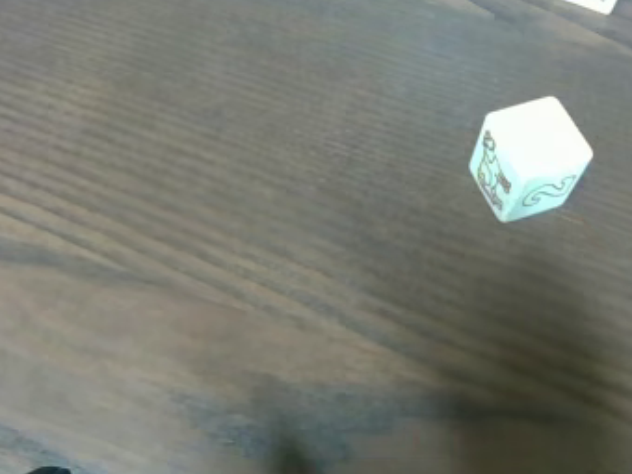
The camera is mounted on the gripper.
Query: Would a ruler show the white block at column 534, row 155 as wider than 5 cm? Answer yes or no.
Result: no
